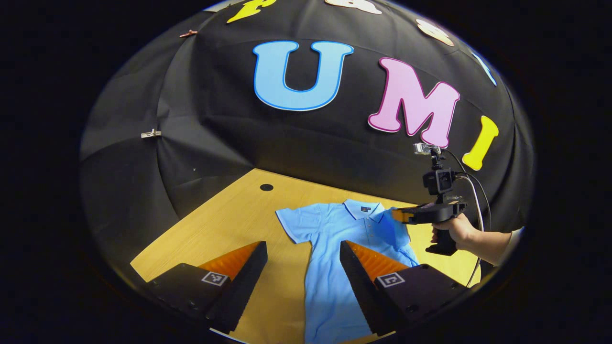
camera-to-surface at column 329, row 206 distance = 20.8 inches
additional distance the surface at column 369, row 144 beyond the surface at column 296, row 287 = 9.9 inches
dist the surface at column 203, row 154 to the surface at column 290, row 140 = 16.1 inches
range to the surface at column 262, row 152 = 24.5 inches
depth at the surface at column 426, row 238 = 14.9 inches
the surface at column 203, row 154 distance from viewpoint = 22.8 inches
